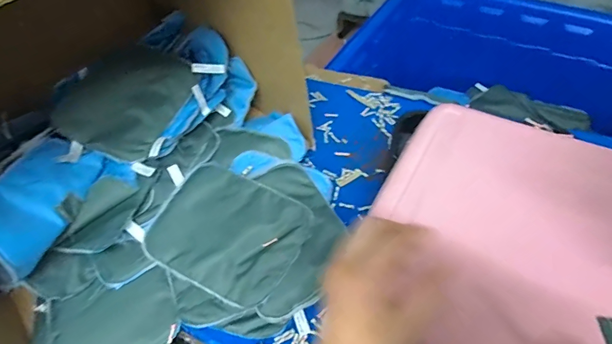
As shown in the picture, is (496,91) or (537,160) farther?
(496,91)

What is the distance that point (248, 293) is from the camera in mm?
513

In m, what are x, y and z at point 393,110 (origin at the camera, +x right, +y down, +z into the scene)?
(0.175, -0.125, 0.752)

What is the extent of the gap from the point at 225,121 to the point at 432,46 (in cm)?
119.4

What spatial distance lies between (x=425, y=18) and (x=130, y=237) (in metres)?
1.366

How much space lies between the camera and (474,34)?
142.8 centimetres

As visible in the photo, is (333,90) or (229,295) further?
(333,90)

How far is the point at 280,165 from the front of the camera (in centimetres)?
63.1

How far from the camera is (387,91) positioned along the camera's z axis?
777mm

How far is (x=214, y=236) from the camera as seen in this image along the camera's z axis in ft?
1.820

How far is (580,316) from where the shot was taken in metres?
0.368

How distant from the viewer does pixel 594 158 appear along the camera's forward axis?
450 millimetres

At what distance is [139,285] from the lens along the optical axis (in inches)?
21.58

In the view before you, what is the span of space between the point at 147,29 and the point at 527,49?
4.271 ft

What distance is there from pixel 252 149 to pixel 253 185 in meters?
0.089

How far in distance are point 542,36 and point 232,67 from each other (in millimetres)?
1165

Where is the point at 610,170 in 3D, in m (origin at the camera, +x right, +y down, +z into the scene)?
(0.355, -0.002, 0.437)

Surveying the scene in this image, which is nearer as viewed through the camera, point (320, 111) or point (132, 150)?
point (132, 150)

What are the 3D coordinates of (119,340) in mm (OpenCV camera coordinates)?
(-263, 237, 526)

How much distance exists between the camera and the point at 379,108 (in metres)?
0.758

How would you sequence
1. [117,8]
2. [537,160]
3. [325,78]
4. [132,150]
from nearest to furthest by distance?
[537,160]
[132,150]
[117,8]
[325,78]

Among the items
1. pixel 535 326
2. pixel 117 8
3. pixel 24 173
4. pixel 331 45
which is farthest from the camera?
pixel 331 45

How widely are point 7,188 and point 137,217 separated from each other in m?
0.166
